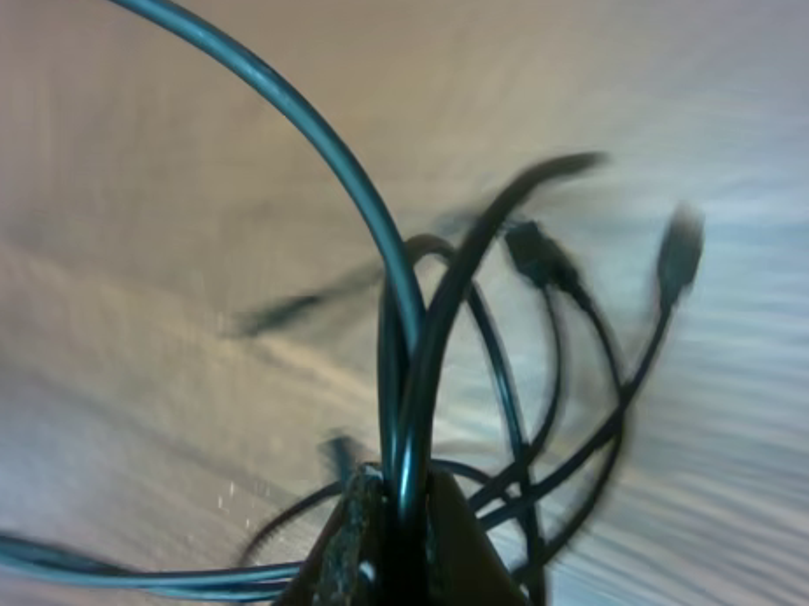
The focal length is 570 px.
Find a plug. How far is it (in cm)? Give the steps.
Pixel: (680, 249)
Endpoints: (664, 309), (691, 211)
Size in the image = sqrt((691 - 664)^2 + (309 - 211)^2) = 102 px
Actual size: about 4.2 cm
Distance from the camera = focal length * actual size / size in the image = 570 * 4.2 / 102 = 23.5 cm
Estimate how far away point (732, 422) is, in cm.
21.9
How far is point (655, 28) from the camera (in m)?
0.244
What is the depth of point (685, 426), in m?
0.224
